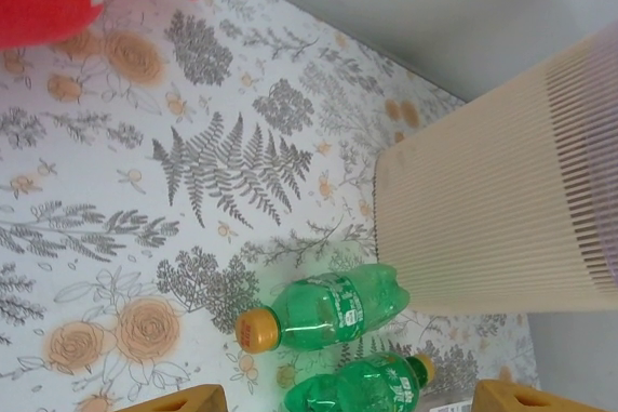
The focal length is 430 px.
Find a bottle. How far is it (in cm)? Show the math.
Pixel: (325, 309)
Endpoints: (311, 277), (330, 344)
Apparent size = sqrt((330 - 311)^2 + (344 - 277)^2) = 70 px
Physical size: about 5.3 cm
Distance = focal length * physical size / apparent size = 430 * 5.3 / 70 = 32.6 cm
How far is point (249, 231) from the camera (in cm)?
34.8
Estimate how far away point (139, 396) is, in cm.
26.3
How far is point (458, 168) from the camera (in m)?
0.388
